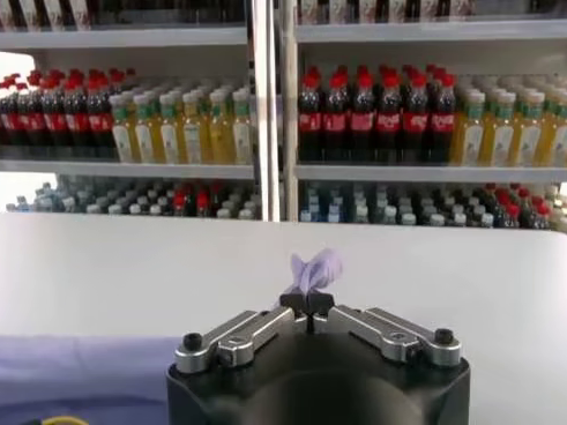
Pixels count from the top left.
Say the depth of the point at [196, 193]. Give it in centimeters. Around 125.5 centimeters.
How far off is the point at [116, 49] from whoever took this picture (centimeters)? It's about 134.9 centimeters away.
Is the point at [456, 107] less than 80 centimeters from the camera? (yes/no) No
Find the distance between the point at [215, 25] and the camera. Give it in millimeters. I'd say 995 millimeters.
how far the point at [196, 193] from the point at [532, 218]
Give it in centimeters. About 100.3 centimeters apart.
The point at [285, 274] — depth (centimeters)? The point at [285, 274] sits about 43.1 centimeters away.
